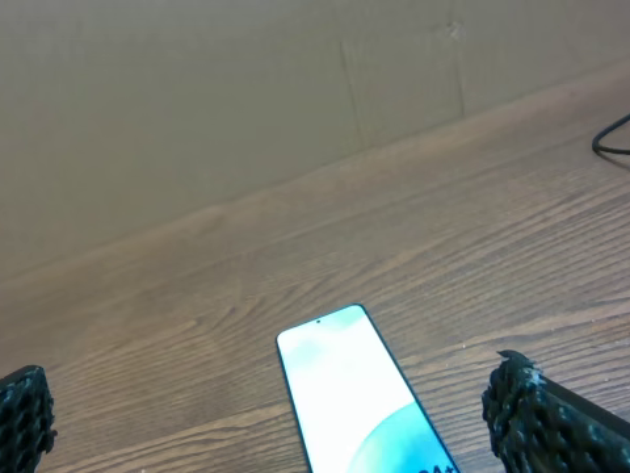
(1) Along the gripper's pointing direction, how far is the fingertip plane from the phone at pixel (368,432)?
Solution: Approx. 4.0 inches
(2) how much to move the arm left or right and up or down so it lines up with the phone
Solution: Right: 2.6 inches, down: 5.5 inches
